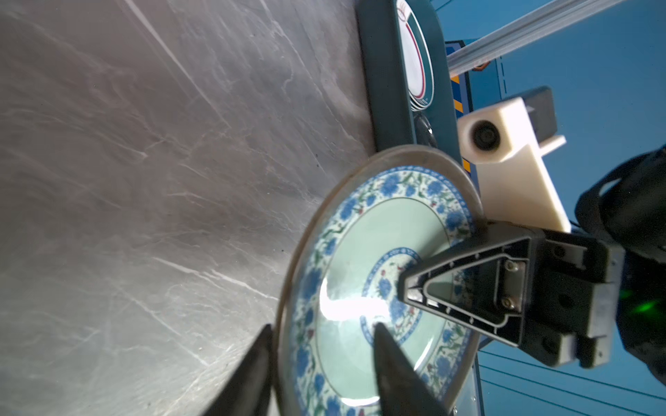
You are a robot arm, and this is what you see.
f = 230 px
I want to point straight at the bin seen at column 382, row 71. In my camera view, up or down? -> up
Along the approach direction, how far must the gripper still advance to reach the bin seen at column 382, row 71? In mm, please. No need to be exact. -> 333
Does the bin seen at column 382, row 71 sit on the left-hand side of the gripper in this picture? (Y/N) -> N
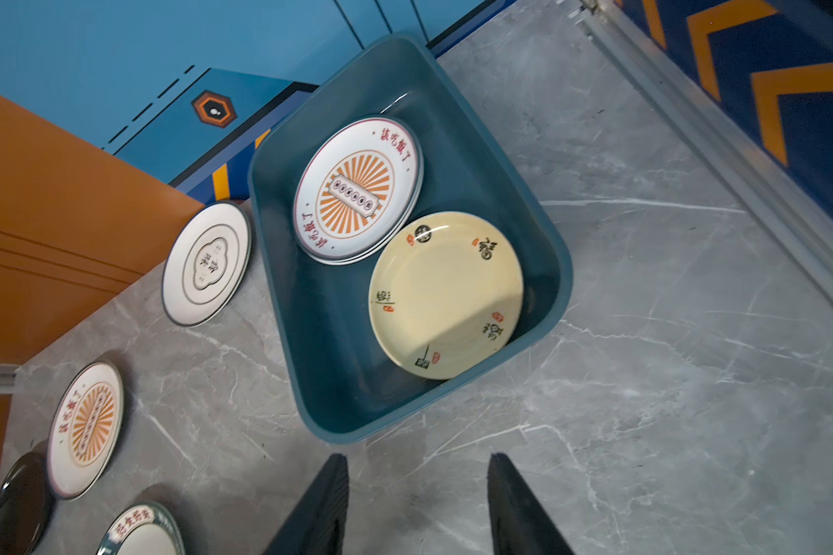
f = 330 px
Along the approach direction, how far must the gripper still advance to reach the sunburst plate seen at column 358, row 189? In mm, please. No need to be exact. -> 342
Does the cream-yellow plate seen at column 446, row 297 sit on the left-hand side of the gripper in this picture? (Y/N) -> N
